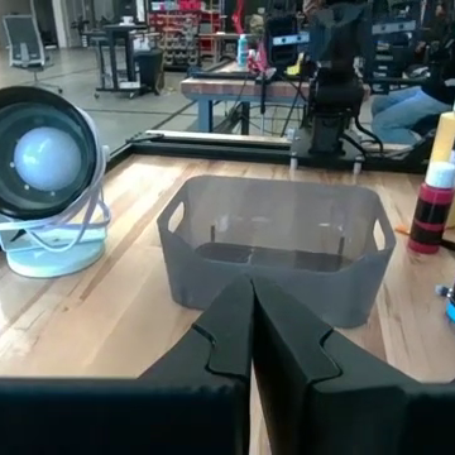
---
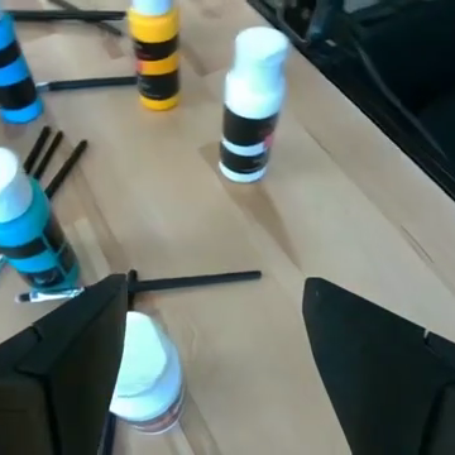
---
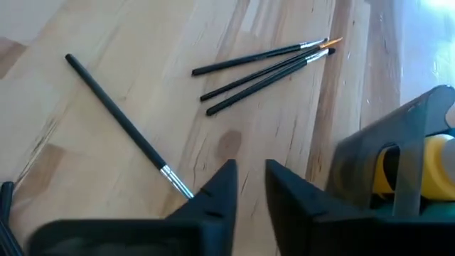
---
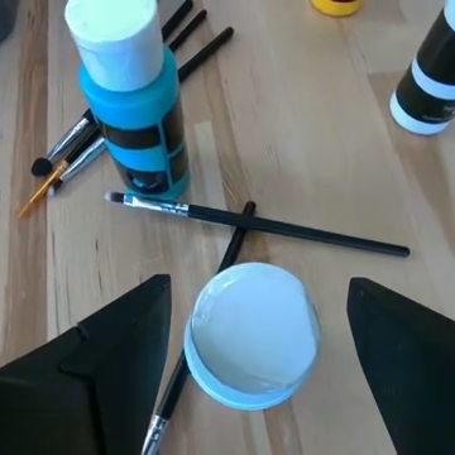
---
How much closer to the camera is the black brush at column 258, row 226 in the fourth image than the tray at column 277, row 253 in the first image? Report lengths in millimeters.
275
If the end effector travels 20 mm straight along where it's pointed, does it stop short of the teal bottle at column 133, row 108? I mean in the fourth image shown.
yes
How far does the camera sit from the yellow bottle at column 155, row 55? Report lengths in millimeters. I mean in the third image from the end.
278
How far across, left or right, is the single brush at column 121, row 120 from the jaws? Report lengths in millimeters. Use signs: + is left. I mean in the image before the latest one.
+86
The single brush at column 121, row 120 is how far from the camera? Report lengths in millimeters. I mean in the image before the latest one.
155
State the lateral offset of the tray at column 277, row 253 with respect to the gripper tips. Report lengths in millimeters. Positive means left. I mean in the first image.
-60
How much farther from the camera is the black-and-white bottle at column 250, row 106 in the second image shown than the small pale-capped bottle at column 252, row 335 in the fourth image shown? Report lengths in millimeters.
149
